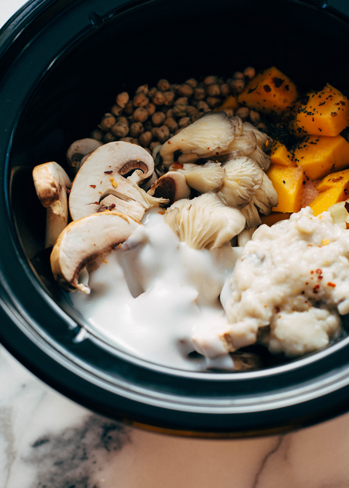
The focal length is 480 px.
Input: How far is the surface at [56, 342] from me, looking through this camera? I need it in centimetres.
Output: 24.2 cm.
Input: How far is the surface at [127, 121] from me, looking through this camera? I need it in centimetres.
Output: 34.2 cm.
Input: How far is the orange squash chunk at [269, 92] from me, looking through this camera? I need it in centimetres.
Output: 33.2 cm.
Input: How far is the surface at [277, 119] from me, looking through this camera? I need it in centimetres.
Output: 34.3 cm.
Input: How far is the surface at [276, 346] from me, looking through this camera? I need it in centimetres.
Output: 25.8 cm.
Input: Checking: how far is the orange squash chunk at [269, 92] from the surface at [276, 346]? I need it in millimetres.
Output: 175 mm.
